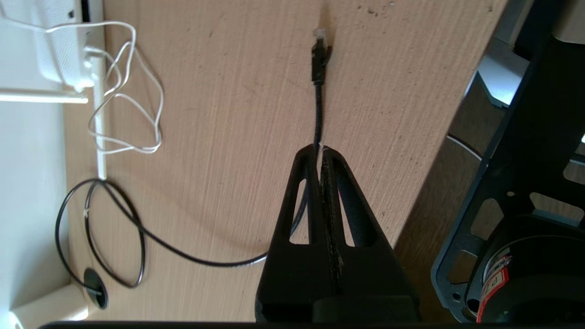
Query: quick q: the spot at column 386, row 113 under 10 centimetres from the cam?
Result: No
Query: Tell me the depth offset from the spot at column 76, row 29 to the spot at column 57, row 167.
Result: 11.9 centimetres
Query: Could you check if the spot at column 72, row 102 is closer to the camera than 60 centimetres?
Result: Yes
Query: what's the real distance the spot at column 76, row 29 to the spot at column 124, row 163
Result: 19.1 centimetres
Query: Would you say the spot at column 540, row 282 lies more than 40 centimetres from where the camera is?
Result: No
